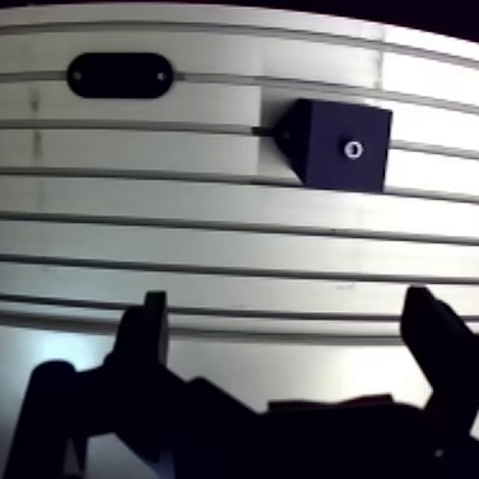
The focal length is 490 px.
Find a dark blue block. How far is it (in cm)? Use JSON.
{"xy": [339, 144], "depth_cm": 40.4}
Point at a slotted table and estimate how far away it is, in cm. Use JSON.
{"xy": [172, 242], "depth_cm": 51.4}
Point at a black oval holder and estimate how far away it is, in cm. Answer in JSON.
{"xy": [119, 75], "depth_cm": 44.3}
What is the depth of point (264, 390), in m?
0.565
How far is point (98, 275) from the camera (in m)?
0.528
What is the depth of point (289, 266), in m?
0.520
